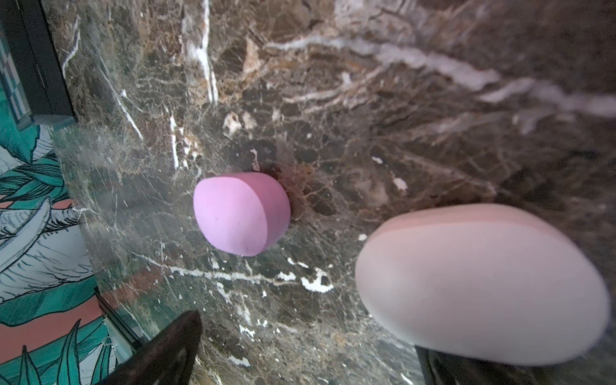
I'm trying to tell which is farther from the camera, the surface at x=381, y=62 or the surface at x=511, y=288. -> surface at x=381, y=62
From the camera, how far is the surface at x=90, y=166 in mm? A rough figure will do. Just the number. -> 301
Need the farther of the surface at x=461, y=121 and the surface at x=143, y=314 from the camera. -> surface at x=143, y=314
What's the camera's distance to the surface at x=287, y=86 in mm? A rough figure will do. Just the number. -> 104
